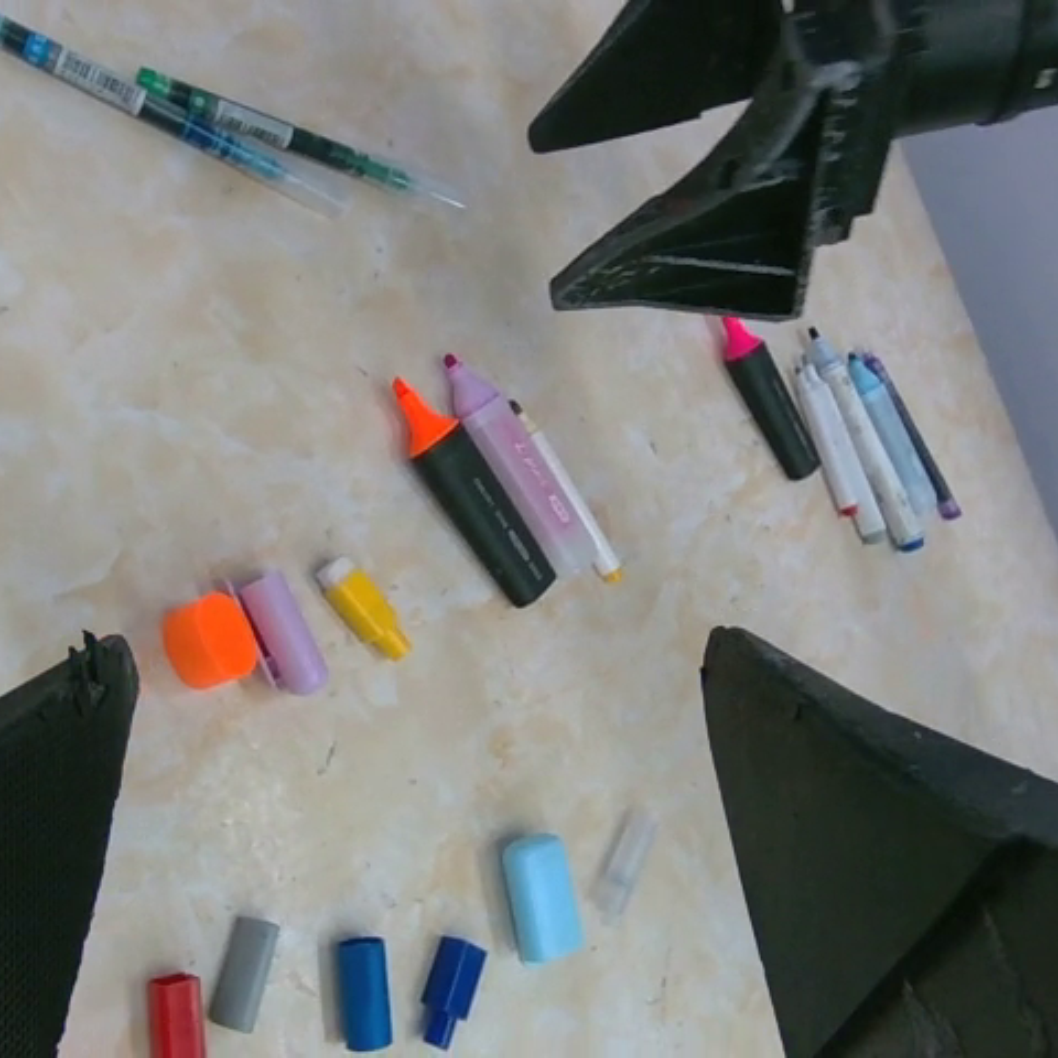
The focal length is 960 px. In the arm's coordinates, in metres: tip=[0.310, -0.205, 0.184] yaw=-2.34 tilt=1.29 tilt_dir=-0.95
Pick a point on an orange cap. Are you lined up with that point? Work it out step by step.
Orange cap: at (212, 649)
Where the gripper would land if it went straight down: (121, 764)
Offset right in the image ≈ 0.015 m
Offset up in the image ≈ 0.031 m
Image right, in the arm's axes = (cos(yaw), sin(yaw)) = (cos(-2.34), sin(-2.34)) = (-0.696, -0.718)
Image up, in the arm's axes = (-sin(yaw), cos(yaw)) = (0.718, -0.696)
Move = offset right * image right + offset up * image up = 0.015 * (-0.696, -0.718) + 0.031 * (0.718, -0.696) = (0.012, -0.032) m
New position = tip + move = (0.310, -0.205) + (0.012, -0.032) = (0.322, -0.237) m
Distance to move = sqrt(0.012^2 + (-0.032)^2) = 0.034 m
Lined up (within 0.02 m)? 0.034 >= 0.02, so no
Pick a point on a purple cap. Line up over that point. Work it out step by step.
Purple cap: at (283, 638)
Where the gripper would land if it went straight down: (121, 764)
Offset right in the image ≈ 0.040 m
Offset up in the image ≈ 0.040 m
Image right, in the arm's axes = (cos(yaw), sin(yaw)) = (cos(-2.34), sin(-2.34)) = (-0.696, -0.718)
Image up, in the arm's axes = (-sin(yaw), cos(yaw)) = (0.718, -0.696)
Move = offset right * image right + offset up * image up = 0.040 * (-0.696, -0.718) + 0.040 * (0.718, -0.696) = (0.001, -0.057) m
New position = tip + move = (0.310, -0.205) + (0.001, -0.057) = (0.311, -0.262) m
Distance to move = sqrt(0.001^2 + (-0.057)^2) = 0.057 m
Lined up already (within 0.02 m)? 0.057 >= 0.02, so no
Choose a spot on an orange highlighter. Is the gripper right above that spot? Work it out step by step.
Orange highlighter: at (446, 457)
Where the gripper would land if it went straight down: (121, 764)
Offset right in the image ≈ 0.102 m
Offset up in the image ≈ 0.119 m
Image right, in the arm's axes = (cos(yaw), sin(yaw)) = (cos(-2.34), sin(-2.34)) = (-0.696, -0.718)
Image up, in the arm's axes = (-sin(yaw), cos(yaw)) = (0.718, -0.696)
Move = offset right * image right + offset up * image up = 0.102 * (-0.696, -0.718) + 0.119 * (0.718, -0.696) = (0.014, -0.156) m
New position = tip + move = (0.310, -0.205) + (0.014, -0.156) = (0.324, -0.361) m
Distance to move = sqrt(0.014^2 + (-0.156)^2) = 0.157 m
Lined up (within 0.02 m)? 0.157 >= 0.02, so no
